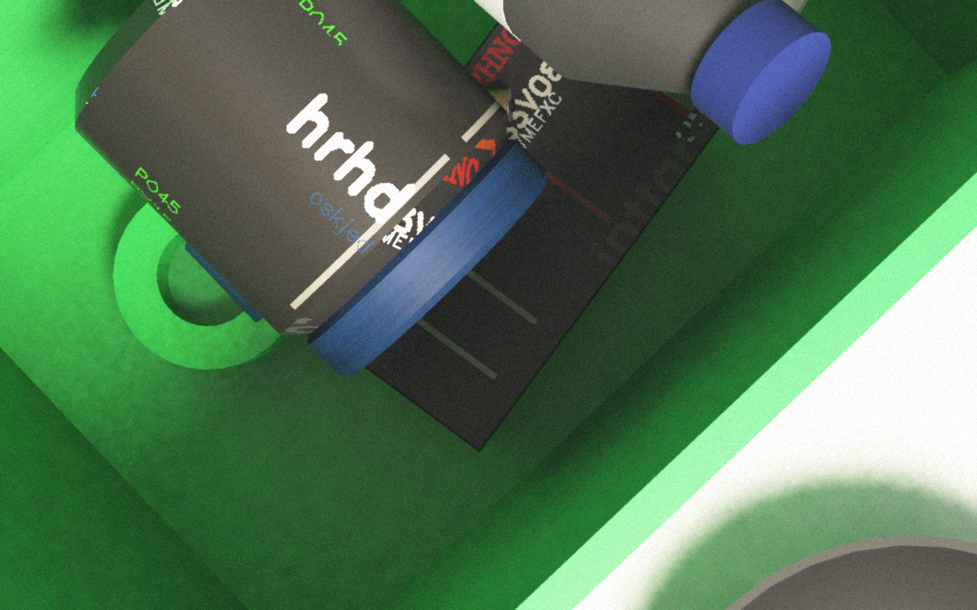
Input: Estimate, in the real 3D scene, the distance from the jar at <311, 157> to pixel <771, 146>. Answer in inches. A rough figure will do. Digits only.
Output: 8
Input: distance from camera to the jar at <311, 157>? Answer in inches. A rough figure will do. Digits only.
Output: 15
Input: Looking at this photo, what's the depth of pixel <8, 470>? Answer in inches. A rough figure will do. Digits only.
Output: 18
Input: How far from the camera would you say pixel <771, 146> is? Answer in inches. A rough figure will do. Digits only.
Output: 21
